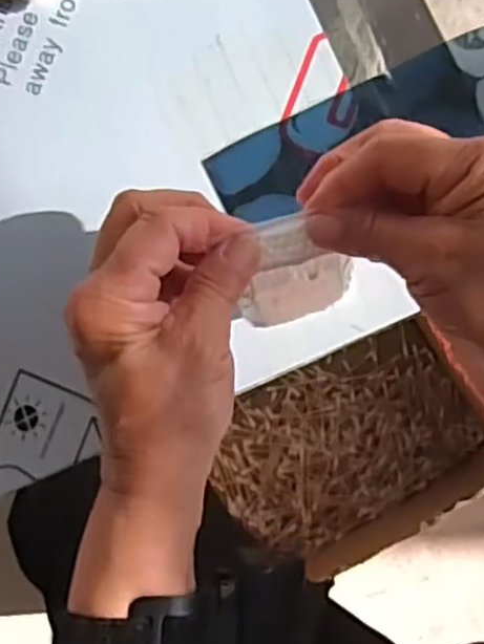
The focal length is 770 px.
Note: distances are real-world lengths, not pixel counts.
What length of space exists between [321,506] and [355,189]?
57.6 centimetres

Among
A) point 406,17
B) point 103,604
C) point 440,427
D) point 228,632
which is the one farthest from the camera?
point 440,427

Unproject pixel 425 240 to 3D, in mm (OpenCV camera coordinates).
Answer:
(68, -30, 282)

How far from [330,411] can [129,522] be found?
0.561 m

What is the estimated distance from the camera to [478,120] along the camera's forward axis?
399 mm

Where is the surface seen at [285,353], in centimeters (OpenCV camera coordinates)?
(2.3, 1.7, 41.2)

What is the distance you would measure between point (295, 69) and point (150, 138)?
9.0 cm

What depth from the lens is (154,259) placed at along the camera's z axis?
0.958 feet

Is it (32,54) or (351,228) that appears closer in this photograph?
(351,228)

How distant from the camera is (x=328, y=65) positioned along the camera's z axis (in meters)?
0.411

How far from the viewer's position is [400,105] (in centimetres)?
40.5

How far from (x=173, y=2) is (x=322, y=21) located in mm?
86

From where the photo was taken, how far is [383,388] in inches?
32.47

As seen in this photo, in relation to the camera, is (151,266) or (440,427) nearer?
(151,266)

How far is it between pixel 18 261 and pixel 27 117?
83 millimetres

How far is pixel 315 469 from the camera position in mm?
824

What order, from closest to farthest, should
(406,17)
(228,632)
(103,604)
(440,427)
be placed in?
(103,604) → (228,632) → (406,17) → (440,427)

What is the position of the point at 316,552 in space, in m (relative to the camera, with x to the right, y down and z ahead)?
(0.079, 0.243, 0.826)

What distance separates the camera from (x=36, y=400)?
0.431 metres

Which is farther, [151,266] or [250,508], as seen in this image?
[250,508]

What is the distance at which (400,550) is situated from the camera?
0.841 metres

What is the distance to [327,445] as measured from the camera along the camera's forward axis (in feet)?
2.705

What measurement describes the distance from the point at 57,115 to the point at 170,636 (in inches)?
11.37
